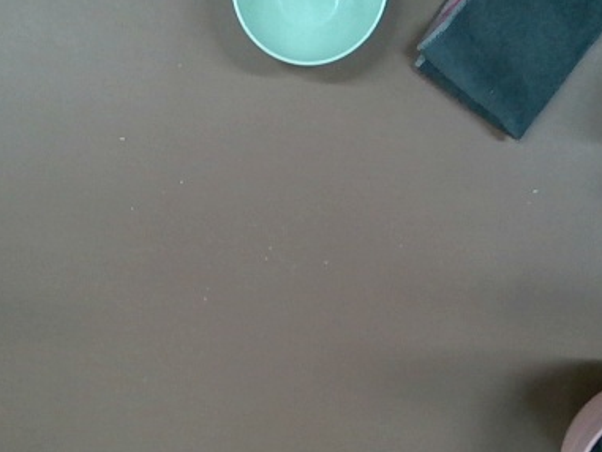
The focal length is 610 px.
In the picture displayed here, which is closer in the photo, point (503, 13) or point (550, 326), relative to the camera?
point (503, 13)

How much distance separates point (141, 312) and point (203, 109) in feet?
0.65

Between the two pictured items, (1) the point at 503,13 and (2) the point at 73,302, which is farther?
(2) the point at 73,302

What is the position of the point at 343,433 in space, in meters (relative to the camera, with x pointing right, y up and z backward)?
(0.041, -0.205, -0.595)

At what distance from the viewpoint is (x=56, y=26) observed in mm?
535

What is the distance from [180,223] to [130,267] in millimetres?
65

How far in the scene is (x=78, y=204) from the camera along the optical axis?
0.56 metres

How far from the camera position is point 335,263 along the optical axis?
569 millimetres

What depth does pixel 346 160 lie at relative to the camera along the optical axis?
55.4cm

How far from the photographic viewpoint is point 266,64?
0.54m

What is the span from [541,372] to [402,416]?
138 mm

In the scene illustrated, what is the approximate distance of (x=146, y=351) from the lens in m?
0.58

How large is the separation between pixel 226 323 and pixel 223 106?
201mm

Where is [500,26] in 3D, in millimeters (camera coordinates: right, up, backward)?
(165, 166, -523)

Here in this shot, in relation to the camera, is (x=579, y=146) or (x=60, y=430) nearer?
(x=579, y=146)

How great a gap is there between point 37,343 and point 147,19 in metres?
0.32

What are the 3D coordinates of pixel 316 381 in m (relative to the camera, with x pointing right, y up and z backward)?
(0.015, -0.151, -0.587)

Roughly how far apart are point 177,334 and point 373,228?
0.21 meters

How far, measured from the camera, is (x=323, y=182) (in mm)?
557

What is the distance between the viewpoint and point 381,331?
579mm

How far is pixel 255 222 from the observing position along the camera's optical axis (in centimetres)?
56.3
